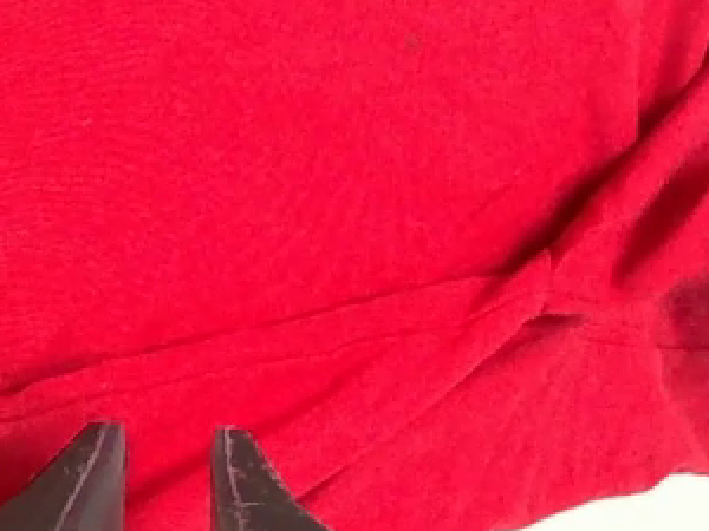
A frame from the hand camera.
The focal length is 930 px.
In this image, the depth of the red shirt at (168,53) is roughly 190 mm.
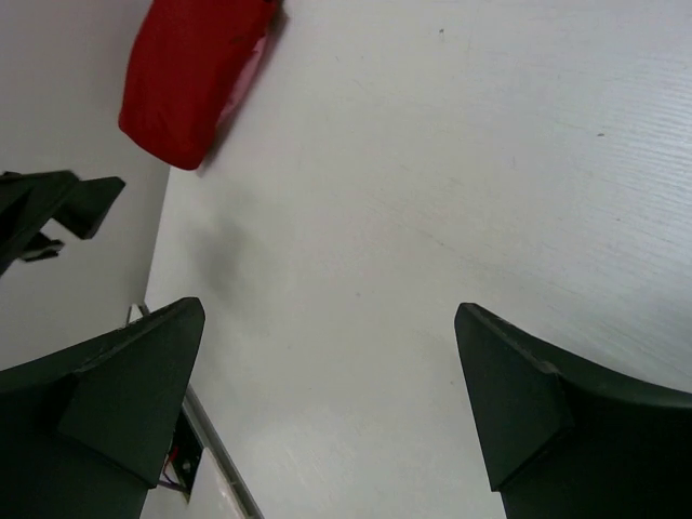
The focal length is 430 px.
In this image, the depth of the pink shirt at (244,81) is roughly 533 mm.
